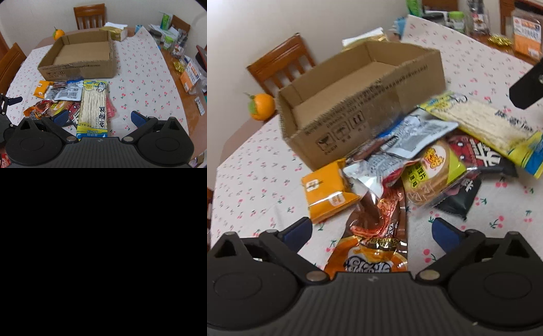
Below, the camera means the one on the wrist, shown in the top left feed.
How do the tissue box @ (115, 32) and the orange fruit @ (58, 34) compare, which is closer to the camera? The tissue box, I think.
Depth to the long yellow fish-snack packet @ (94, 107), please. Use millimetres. Roughly 228 millimetres.
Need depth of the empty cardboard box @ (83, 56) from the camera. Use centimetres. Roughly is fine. About 38 centimetres.
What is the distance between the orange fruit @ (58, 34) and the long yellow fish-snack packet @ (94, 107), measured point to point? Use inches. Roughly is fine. My estimate is 21 inches.
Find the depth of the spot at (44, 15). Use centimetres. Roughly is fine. It's roughly 88 centimetres from the lens.
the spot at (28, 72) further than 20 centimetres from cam yes
